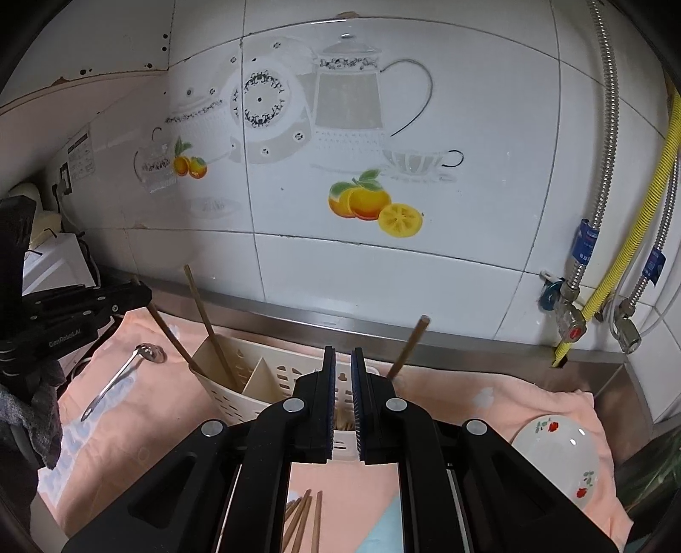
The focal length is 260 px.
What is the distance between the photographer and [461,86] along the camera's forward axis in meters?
0.165

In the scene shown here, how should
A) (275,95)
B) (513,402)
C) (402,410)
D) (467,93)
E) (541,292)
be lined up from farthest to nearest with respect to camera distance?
(513,402)
(541,292)
(275,95)
(467,93)
(402,410)

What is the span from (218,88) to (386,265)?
0.291 metres

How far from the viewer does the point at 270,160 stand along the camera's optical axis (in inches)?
10.02

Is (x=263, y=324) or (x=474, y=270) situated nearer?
(x=474, y=270)

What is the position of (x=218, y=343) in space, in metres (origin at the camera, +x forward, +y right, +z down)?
(0.280, -0.142, 0.064)

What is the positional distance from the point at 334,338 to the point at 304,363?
8.3 cm

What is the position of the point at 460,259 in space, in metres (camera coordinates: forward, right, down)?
(0.267, 0.133, -0.033)

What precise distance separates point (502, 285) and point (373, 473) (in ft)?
0.931

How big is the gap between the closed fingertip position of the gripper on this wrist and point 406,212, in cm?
18.2

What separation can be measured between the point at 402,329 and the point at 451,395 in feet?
0.431

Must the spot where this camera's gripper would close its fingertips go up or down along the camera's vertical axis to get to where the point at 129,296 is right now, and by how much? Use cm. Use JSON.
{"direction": "up", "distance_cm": 3.1}

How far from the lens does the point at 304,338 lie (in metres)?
0.360

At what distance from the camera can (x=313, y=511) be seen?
230mm

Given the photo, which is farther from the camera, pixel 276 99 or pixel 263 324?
pixel 263 324

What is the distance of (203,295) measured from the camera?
0.389 meters

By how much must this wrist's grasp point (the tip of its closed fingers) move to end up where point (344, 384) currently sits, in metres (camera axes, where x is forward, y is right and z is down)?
(0.142, 0.004, 0.067)

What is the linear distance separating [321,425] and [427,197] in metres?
0.232

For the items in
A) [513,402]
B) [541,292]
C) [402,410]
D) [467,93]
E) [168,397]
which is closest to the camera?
[402,410]

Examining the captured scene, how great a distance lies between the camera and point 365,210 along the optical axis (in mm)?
263

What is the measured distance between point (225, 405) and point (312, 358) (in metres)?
0.119

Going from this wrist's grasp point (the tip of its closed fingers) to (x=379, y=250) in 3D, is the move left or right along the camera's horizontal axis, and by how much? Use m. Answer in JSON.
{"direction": "right", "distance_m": 0.043}

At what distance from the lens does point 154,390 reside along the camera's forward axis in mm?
344

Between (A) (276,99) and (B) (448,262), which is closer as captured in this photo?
(A) (276,99)

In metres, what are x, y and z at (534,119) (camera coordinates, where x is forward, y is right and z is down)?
(0.156, 0.186, -0.162)

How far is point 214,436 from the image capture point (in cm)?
6.1

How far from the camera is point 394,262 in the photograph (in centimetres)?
29.0
